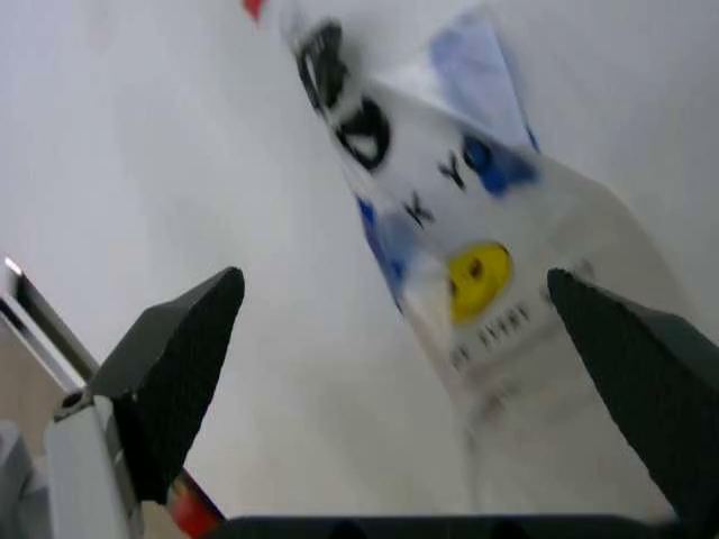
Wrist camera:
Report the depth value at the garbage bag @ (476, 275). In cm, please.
39.8
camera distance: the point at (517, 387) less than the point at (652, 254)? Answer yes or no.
No
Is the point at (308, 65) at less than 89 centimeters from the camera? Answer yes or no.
Yes
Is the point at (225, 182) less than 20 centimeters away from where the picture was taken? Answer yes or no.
No
